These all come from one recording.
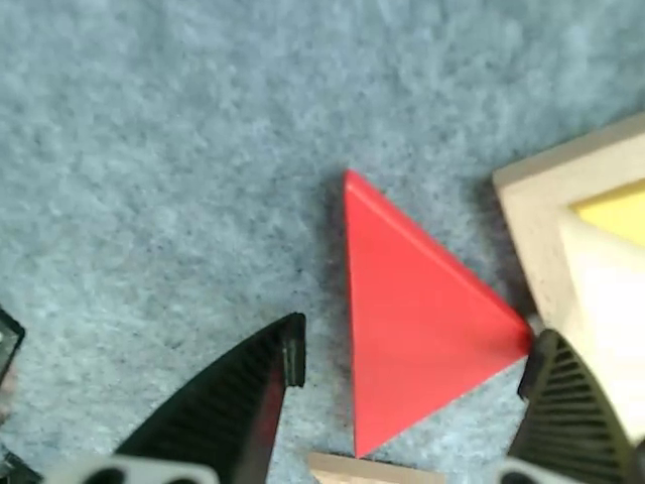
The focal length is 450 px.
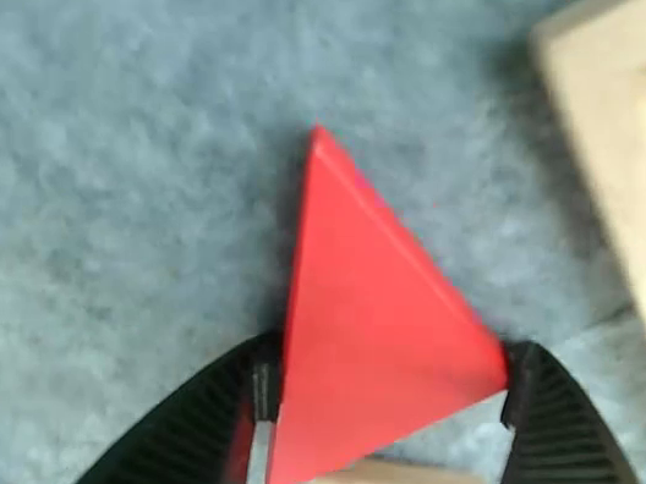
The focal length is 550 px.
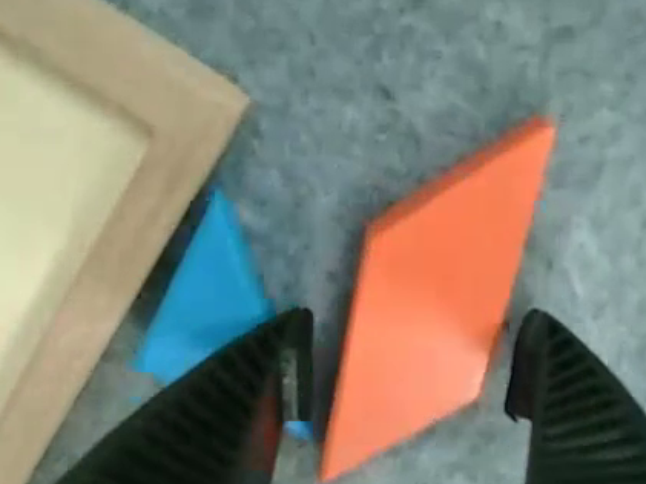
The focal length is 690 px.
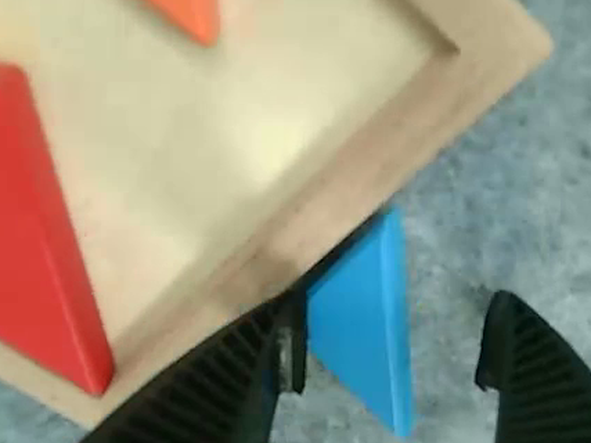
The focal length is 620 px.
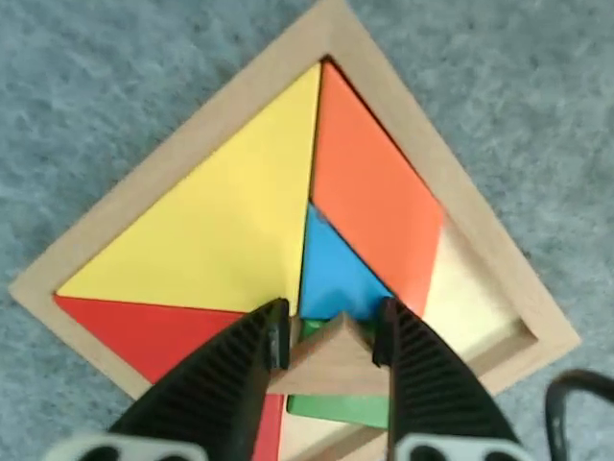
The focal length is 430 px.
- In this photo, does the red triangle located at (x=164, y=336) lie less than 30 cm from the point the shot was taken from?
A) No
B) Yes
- B
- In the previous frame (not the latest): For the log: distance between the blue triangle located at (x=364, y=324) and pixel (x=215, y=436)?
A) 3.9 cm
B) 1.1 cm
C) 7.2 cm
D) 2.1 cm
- A
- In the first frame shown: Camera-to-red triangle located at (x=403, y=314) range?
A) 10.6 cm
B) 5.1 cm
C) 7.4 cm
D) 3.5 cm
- A
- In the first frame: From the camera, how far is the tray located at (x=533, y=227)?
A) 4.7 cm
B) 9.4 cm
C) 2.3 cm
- B
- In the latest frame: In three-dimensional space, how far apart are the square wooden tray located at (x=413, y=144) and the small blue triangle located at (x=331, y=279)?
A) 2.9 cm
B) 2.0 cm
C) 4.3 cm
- C
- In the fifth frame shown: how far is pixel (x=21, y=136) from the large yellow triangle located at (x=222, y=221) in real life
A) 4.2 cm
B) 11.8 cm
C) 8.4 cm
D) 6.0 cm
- D
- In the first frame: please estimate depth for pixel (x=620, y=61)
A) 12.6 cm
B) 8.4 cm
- B
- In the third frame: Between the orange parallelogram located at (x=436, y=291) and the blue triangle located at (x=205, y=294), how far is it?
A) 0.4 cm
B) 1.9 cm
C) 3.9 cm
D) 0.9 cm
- C
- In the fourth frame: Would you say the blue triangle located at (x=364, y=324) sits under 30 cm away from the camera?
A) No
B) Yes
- B
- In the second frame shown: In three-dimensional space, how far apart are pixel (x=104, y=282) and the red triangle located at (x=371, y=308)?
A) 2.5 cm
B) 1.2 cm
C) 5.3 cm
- C
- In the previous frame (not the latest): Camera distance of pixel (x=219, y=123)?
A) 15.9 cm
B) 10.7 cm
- B
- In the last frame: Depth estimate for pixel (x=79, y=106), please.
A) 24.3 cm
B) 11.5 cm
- B
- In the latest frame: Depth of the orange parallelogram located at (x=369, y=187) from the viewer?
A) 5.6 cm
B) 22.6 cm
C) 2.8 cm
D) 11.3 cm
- D
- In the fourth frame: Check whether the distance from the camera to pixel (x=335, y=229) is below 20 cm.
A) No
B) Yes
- B
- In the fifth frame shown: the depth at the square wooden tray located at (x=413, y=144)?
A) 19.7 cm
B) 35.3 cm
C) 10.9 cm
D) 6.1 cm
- C
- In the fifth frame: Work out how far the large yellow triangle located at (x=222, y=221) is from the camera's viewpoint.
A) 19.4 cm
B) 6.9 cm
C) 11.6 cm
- C
